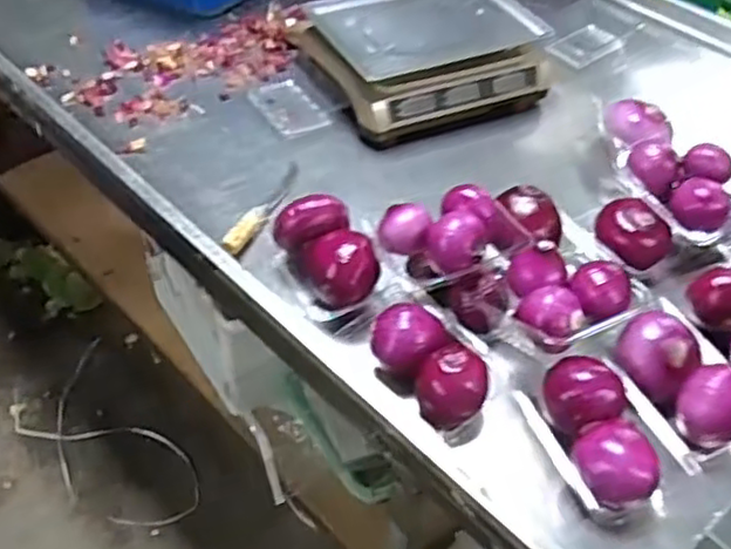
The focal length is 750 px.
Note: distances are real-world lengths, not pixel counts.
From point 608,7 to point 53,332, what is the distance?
1193 mm

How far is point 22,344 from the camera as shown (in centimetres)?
150.6

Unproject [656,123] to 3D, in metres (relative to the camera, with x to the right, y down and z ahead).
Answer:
(0.363, -0.188, 0.931)

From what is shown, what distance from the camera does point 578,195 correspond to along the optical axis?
39.38 inches

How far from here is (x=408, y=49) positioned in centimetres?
99.6

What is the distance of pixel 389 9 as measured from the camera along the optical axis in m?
1.04

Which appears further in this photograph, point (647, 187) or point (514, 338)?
point (647, 187)

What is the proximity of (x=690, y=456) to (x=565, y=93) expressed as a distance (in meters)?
0.67

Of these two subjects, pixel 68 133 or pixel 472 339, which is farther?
pixel 68 133

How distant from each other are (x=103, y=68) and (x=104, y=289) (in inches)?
13.34

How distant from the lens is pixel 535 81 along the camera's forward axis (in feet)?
3.31

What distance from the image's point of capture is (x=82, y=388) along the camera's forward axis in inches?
55.21

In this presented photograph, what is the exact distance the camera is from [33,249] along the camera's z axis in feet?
5.34

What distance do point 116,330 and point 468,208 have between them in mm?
951

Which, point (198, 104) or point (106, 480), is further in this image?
point (106, 480)

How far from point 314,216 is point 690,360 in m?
0.40

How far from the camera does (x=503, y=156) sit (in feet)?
3.36

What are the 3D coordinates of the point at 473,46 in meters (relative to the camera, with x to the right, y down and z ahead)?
(0.146, -0.307, 1.008)

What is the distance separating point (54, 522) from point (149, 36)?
81.2 cm

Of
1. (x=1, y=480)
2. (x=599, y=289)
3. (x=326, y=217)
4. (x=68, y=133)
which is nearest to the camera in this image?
(x=599, y=289)

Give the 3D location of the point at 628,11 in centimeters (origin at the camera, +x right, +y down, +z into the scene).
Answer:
(39.0, -39.0, 110.6)

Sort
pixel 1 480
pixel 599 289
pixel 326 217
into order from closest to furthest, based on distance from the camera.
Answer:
pixel 599 289 → pixel 326 217 → pixel 1 480

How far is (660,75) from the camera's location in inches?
43.93
